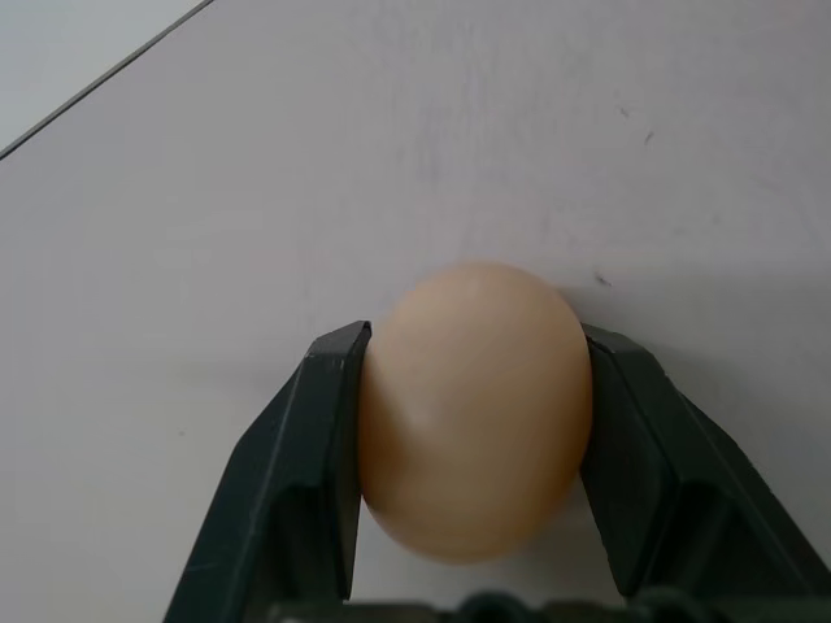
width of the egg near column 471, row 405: 36 mm.
